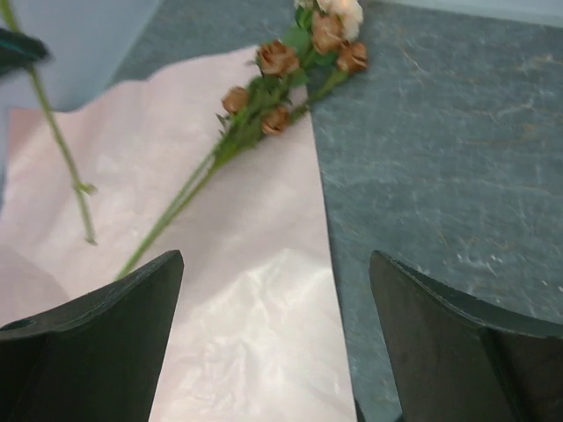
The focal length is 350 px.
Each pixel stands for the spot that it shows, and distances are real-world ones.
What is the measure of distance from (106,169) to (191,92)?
0.592 ft

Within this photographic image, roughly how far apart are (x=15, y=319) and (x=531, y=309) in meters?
0.657

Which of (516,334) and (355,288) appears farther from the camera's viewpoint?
(355,288)

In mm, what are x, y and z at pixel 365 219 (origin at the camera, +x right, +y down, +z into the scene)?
(99, 9, 397)

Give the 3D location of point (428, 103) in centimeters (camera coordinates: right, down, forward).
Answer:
(18.2, -13.3, 41.7)

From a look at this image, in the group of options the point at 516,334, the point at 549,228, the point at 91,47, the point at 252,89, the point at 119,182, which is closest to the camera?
the point at 516,334

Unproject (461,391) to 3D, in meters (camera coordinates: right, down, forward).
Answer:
(0.041, 0.040, 0.076)

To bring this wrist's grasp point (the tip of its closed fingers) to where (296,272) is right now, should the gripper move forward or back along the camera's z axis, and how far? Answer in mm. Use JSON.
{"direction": "forward", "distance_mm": 248}

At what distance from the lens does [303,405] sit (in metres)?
0.355

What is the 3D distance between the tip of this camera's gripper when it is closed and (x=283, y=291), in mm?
257

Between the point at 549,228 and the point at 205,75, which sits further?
the point at 205,75

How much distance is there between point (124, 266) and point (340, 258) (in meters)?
0.297

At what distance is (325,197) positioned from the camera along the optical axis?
0.420 metres

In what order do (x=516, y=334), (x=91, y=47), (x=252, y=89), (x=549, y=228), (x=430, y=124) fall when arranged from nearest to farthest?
1. (x=516, y=334)
2. (x=549, y=228)
3. (x=430, y=124)
4. (x=252, y=89)
5. (x=91, y=47)

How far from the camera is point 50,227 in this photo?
53.6 cm

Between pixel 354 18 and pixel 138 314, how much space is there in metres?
0.459

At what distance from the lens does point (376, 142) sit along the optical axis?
0.422 metres

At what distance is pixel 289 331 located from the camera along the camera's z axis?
0.382m

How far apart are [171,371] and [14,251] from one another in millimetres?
348

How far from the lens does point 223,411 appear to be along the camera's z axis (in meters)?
0.378

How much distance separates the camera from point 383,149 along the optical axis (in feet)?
1.365

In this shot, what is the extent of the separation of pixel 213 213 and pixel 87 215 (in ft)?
0.706

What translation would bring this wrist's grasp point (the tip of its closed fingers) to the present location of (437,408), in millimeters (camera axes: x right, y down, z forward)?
(43, 30, -61)

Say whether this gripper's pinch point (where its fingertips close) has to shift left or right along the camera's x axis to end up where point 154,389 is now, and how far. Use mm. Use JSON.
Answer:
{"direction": "left", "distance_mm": 41}

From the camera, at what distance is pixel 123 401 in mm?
94

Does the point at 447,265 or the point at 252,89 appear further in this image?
the point at 252,89

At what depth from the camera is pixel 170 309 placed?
13.4 centimetres
